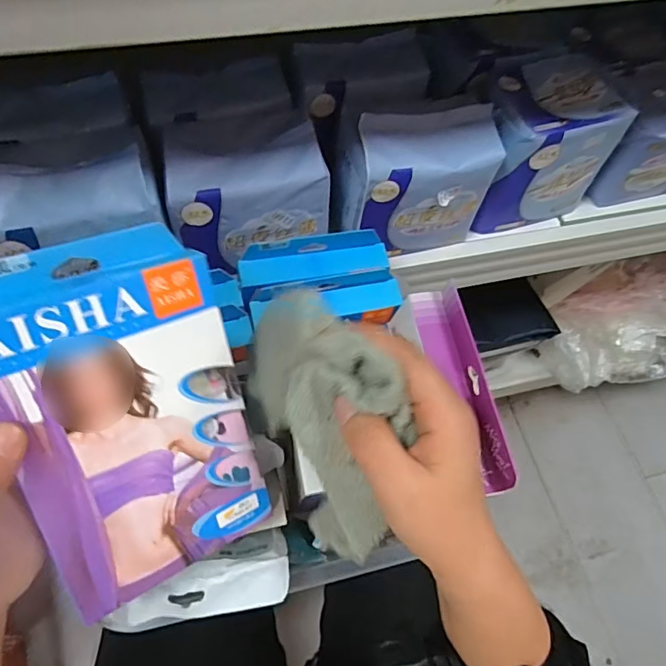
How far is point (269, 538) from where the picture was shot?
0.382 m

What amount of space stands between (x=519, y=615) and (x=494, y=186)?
33.6 centimetres

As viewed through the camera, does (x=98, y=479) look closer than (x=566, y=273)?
Yes

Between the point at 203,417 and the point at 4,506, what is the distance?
10.4cm

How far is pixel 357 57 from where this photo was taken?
452 mm

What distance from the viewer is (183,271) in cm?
27.7

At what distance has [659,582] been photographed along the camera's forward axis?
93.2 centimetres

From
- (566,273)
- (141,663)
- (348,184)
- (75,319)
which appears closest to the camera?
(75,319)

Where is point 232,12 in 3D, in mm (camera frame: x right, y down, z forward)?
(-50, -160, 256)

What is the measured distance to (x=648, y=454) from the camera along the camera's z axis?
1020mm

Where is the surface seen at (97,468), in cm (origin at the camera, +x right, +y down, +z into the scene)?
(-12.5, 7.2, 27.3)

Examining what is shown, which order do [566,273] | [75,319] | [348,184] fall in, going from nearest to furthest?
[75,319], [348,184], [566,273]

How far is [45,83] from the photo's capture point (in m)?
0.403

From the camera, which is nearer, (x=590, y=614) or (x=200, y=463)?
(x=200, y=463)

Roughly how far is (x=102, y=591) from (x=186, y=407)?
11.2 cm

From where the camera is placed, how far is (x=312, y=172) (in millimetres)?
388

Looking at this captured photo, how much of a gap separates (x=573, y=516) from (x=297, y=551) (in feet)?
2.546

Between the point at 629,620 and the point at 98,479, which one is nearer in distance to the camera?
the point at 98,479

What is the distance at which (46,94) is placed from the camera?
0.403m

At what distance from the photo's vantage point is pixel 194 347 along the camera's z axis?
0.288 meters

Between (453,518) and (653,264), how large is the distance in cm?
79.5

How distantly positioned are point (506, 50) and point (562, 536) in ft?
2.749

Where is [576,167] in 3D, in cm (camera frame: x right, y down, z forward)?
(22.1, -15.0, 46.5)
